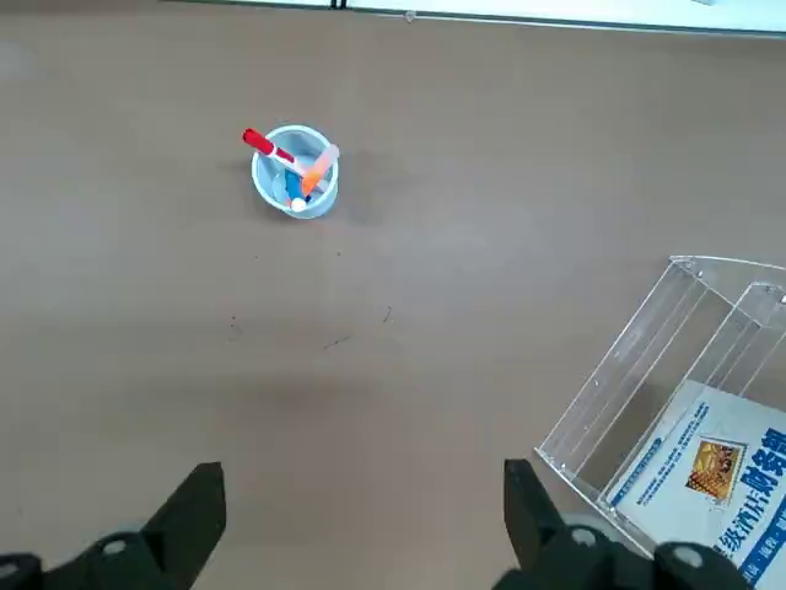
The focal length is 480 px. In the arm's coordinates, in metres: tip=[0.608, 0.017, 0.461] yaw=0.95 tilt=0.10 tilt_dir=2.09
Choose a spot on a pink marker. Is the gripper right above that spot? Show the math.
Pink marker: at (252, 138)
Spot straight below the gripper: (374, 330)
Gap right in the picture: about -0.119 m
Gap up in the picture: about 0.205 m
Picture right, in the arm's axes = (cos(yaw), sin(yaw)) = (cos(0.95), sin(0.95)) = (0.582, 0.813)
Picture up, in the arm's axes = (-sin(yaw), cos(yaw)) = (-0.813, 0.582)
Move = gap right * picture right + gap up * picture up = -0.119 * (0.582, 0.813) + 0.205 * (-0.813, 0.582) = (-0.236, 0.023) m
Target = tip + move = (0.608, 0.017) + (-0.236, 0.023) = (0.372, 0.040) m
Length of the move = sqrt((-0.236)^2 + 0.023^2) = 0.237 m
Lined up (within 0.02 m)? 0.237 >= 0.02, so no
